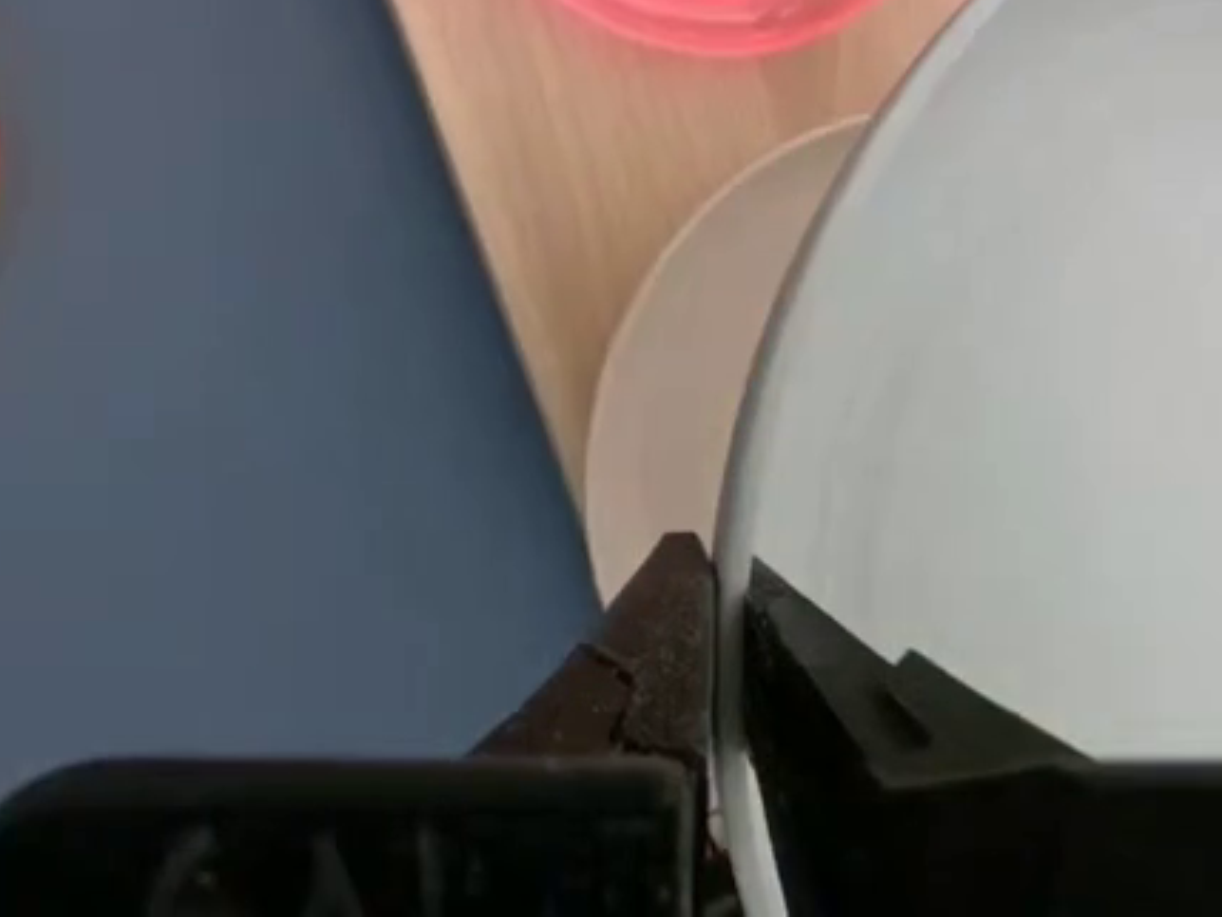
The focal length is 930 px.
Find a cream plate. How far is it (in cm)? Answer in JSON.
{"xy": [682, 377], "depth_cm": 27.1}
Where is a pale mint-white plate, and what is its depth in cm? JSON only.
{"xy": [1180, 377], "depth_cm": 14.0}
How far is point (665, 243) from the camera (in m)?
0.262
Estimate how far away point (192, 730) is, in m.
0.289
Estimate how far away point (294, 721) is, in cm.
29.8
